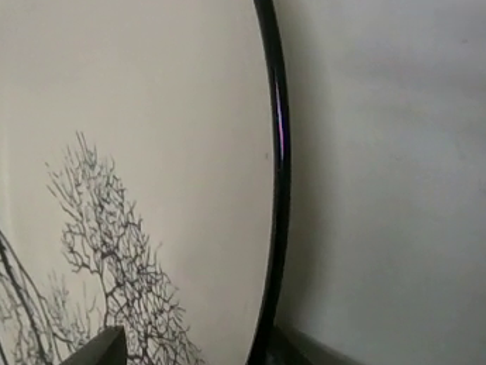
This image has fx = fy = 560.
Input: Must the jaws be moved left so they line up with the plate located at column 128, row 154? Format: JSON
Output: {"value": true}
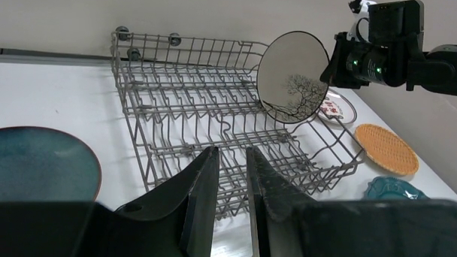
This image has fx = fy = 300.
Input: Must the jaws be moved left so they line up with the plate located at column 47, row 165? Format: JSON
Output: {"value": true}
